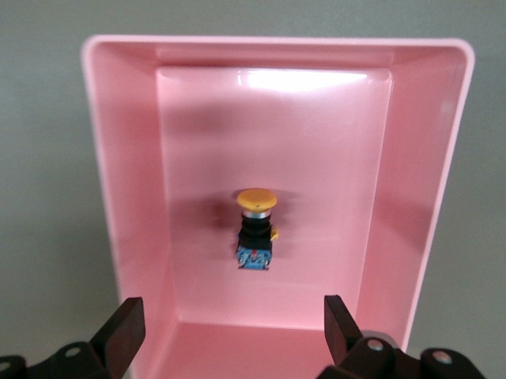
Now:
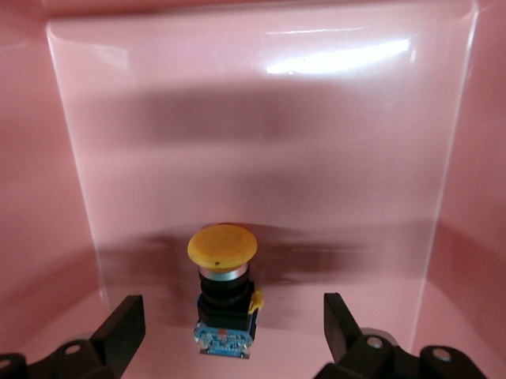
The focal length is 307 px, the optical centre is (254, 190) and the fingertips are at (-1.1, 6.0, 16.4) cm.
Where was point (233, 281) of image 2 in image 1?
[263, 219]
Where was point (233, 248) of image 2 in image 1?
[265, 198]
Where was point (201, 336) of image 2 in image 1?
[240, 256]
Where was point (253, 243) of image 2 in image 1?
[275, 197]
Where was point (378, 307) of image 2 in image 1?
[343, 241]
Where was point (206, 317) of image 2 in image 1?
[244, 242]
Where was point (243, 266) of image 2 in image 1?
[269, 210]
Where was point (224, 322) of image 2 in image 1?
[256, 245]
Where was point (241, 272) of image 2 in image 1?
[268, 214]
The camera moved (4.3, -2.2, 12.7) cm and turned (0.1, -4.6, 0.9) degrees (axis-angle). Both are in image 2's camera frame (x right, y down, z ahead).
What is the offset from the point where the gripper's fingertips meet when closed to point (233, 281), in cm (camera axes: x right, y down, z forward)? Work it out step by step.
Same point in image 1: (263, 219)
Lens distortion: small
Corrected for the turn = (263, 219) rotated by (-0.1, 4.6, -0.9) degrees = (288, 219)
Shift in y = 219 - 281 = -62 px
Pixels from centre = 219 - 190 = 29 px
Depth = (focal length · move down - pixels from centre · move ahead) / shift = (307 · (-2.2) - 29 · 12.7) / (-62) = (-675.4 - 368.3) / (-62) = -1043.7 / (-62) = 16.8 cm
Right of the camera = (x - centre x) · depth / focal length = (233 - 254) · 16.8 / 307 = -1.1 cm
Down from the camera = (y - centre y) · depth / focal length = (281 - 190) · 16.8 / 307 = 5.0 cm
Offset = (right, down, depth) - fingertips = (-1.1, 5.0, 16.8) - (-1.1, 6.0, 16.4) = (0.0, -1.0, 0.4) cm
Between the fingers? maybe
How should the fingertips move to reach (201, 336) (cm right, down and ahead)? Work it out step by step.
Same point in image 1: (240, 256)
Lens distortion: small
Corrected for the turn = (240, 256) rotated by (-0.1, 4.6, -0.9) degrees = (266, 257)
Shift in y = 257 - 336 = -79 px
Pixels from centre = 257 - 190 = 67 px
Depth = (focal length · move down - pixels from centre · move ahead) / shift = (307 · (-2.2) - 67 · 12.7) / (-79) = (-675.4 - 850.9) / (-79) = -1526.3 / (-79) = 19.3 cm
Right of the camera = (x - centre x) · depth / focal length = (201 - 254) · 19.3 / 307 = -3.3 cm
Down from the camera = (y - centre y) · depth / focal length = (336 - 190) · 19.3 / 307 = 9.2 cm
Offset = (right, down, depth) - fingertips = (-3.3, 9.2, 19.3) - (-1.1, 6.0, 16.4) = (-2.2, 3.2, 2.9) cm
Between the fingers? no
